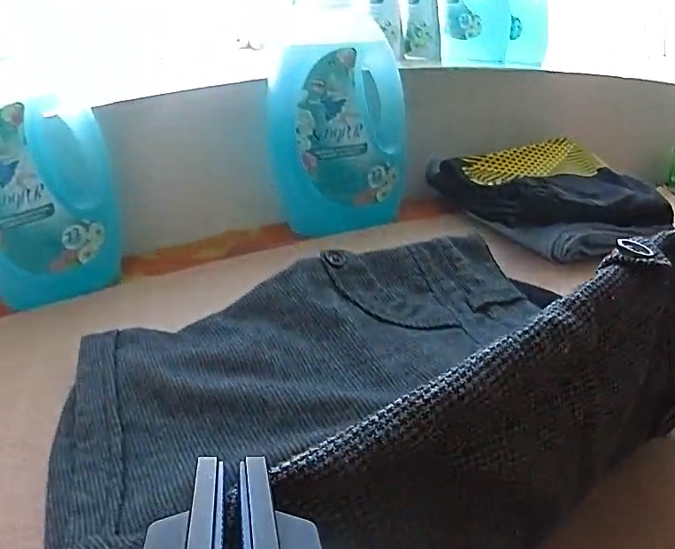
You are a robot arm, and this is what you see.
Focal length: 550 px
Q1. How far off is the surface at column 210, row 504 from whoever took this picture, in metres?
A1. 0.095 metres

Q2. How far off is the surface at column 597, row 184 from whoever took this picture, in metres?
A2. 0.641 metres

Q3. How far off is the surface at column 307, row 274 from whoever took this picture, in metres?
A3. 0.440 metres

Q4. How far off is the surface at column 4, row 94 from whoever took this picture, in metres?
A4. 0.429 metres

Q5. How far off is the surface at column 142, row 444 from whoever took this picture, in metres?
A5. 0.305 metres

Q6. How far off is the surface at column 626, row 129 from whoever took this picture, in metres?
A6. 0.865 metres

